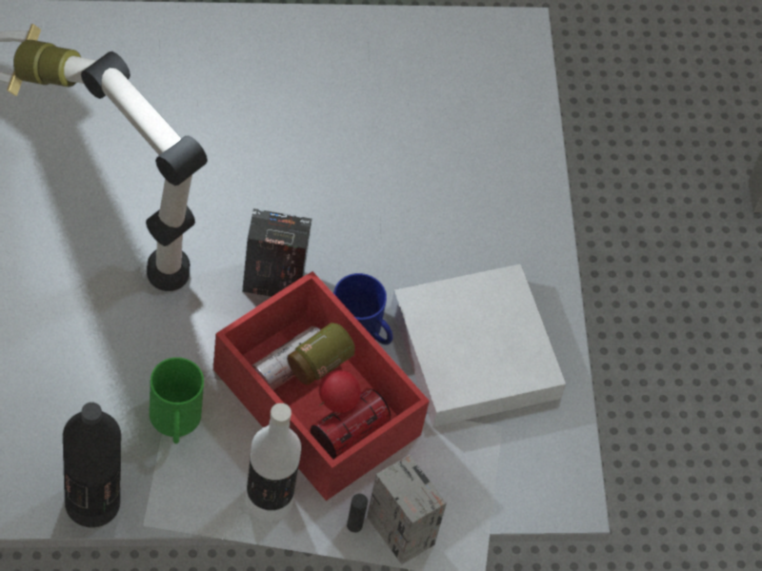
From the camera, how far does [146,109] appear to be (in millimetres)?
3770

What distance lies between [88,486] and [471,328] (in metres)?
0.717

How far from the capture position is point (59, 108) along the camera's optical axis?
4.157 meters

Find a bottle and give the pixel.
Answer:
(273, 467)

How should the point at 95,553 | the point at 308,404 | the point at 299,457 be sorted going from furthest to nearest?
the point at 95,553, the point at 308,404, the point at 299,457

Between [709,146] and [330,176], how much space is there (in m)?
1.469

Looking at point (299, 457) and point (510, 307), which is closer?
point (299, 457)

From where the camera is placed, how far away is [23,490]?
3.773m

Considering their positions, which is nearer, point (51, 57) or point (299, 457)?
point (299, 457)

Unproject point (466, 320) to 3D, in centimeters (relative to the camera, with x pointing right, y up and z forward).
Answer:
(14.2, -5.8, 395.6)

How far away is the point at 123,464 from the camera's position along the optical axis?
3814 mm

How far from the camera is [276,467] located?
11.901 feet

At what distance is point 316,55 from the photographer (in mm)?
4270

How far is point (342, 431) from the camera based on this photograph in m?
3.809

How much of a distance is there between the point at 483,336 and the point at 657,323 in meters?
1.225

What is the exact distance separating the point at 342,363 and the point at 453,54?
0.748 m

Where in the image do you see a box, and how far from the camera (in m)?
(477,344), 3.933 m

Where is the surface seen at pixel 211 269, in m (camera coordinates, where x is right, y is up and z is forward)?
(-0.286, 0.027, 4.018)

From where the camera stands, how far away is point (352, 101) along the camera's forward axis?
4226mm
